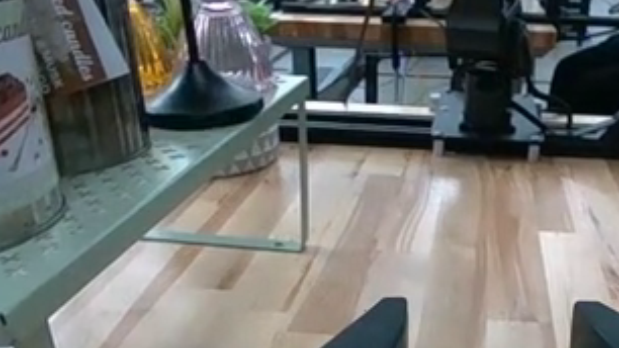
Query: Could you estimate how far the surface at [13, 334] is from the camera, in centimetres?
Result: 20.4 centimetres
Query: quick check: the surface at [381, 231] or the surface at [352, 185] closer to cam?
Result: the surface at [381, 231]
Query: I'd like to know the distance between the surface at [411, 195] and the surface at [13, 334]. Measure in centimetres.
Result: 46.2 centimetres
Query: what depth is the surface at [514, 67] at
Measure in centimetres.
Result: 70.8 centimetres
